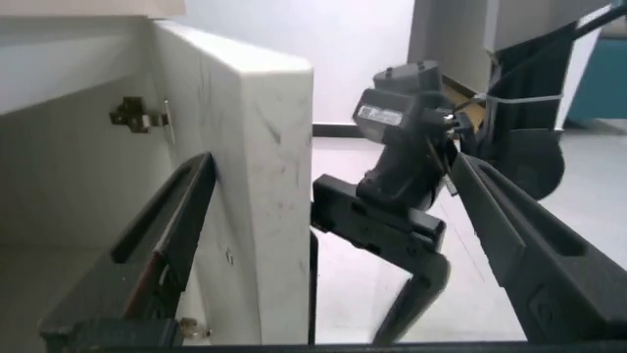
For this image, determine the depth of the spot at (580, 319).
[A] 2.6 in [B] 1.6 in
[A] 2.6 in
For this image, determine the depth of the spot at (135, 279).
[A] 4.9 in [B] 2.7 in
[B] 2.7 in
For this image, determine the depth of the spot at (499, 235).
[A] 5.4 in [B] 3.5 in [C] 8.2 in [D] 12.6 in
[B] 3.5 in
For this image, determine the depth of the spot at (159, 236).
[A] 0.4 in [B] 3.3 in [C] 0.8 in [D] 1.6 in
[B] 3.3 in
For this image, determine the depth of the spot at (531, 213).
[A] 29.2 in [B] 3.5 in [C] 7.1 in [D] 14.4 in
[B] 3.5 in
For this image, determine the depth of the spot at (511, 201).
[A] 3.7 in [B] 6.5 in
[A] 3.7 in
